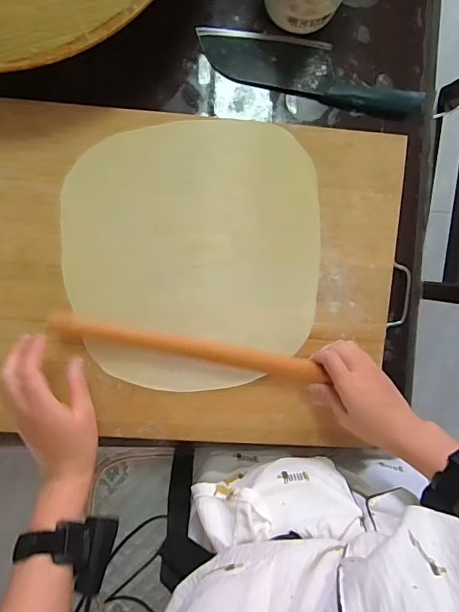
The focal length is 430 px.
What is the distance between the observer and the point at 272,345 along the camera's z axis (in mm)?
551

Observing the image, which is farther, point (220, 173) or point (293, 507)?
point (220, 173)

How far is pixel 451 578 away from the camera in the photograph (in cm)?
27.5

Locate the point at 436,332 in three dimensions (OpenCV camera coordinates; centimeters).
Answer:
(78.8, 10.2, 163.3)

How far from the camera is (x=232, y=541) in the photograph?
43.3 centimetres

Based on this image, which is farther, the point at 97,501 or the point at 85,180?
the point at 97,501

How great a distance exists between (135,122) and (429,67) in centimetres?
39.1

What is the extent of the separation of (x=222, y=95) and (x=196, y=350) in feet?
1.064

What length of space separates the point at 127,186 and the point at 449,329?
1.512 meters

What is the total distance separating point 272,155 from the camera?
0.524 meters

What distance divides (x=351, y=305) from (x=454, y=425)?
161.7 cm

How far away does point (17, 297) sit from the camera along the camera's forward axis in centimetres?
52.7

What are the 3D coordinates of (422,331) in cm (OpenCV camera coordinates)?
(74.0, 9.6, 164.1)

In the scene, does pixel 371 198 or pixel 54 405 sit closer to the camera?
pixel 54 405

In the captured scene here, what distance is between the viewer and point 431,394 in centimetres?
166.7

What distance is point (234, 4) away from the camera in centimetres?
53.1

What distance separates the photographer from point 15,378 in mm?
415

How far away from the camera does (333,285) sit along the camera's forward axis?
0.558 meters

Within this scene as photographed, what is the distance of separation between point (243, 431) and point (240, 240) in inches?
9.96

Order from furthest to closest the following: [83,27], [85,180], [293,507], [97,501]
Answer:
[97,501], [85,180], [293,507], [83,27]

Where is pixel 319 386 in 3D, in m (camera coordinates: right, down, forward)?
(0.108, 0.097, 0.517)

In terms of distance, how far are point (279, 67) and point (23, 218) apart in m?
0.371

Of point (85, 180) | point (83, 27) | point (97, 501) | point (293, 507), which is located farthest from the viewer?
point (97, 501)
